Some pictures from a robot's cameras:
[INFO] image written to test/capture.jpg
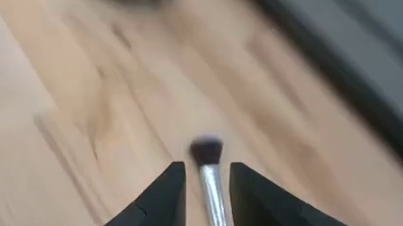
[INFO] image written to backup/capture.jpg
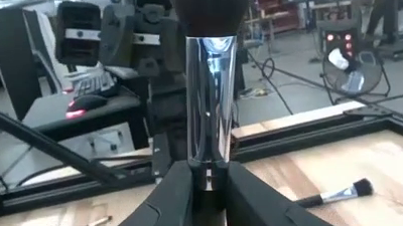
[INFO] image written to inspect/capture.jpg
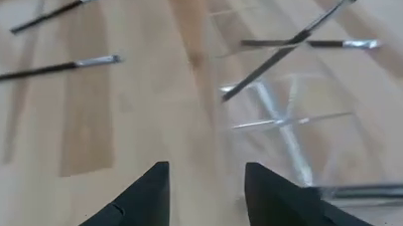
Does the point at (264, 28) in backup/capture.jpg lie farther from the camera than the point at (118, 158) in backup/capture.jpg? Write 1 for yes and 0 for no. 1
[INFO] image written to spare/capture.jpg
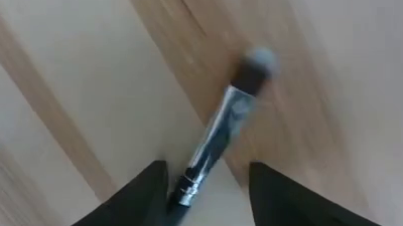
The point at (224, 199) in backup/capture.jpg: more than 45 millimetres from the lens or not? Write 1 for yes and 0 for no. 1
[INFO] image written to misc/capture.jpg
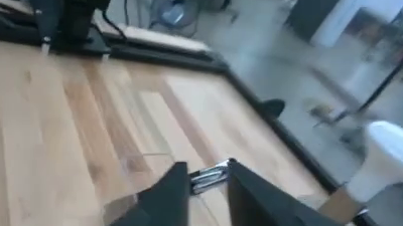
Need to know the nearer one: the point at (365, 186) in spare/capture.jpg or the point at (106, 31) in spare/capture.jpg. the point at (106, 31) in spare/capture.jpg
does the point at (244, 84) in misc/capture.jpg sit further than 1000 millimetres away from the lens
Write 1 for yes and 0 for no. 0
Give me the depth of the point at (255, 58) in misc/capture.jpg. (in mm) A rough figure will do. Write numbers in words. three thousand nine hundred ninety-nine millimetres
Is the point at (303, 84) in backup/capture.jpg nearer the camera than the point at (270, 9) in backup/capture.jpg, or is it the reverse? the point at (303, 84) in backup/capture.jpg
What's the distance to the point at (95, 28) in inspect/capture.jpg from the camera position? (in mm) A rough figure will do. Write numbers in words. four hundred nine millimetres
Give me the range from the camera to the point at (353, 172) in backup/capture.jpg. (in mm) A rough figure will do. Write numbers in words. four hundred eighty-nine millimetres
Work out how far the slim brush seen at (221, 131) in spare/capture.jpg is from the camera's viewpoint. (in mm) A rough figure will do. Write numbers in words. one hundred one millimetres
